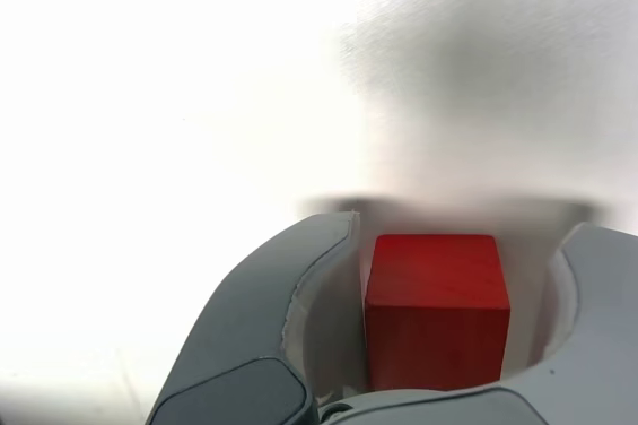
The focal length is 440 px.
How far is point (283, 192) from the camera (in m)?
0.15
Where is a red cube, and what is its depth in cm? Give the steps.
Position in the image: (437, 314)
Endpoints: (365, 311), (509, 311)
Apparent size = 509 - 365 = 144 px
Physical size ≈ 3.7 cm
Depth = focal length * physical size / apparent size = 440 * 3.7 / 144 = 11.3 cm
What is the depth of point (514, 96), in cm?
12.5
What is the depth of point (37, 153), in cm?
15.6
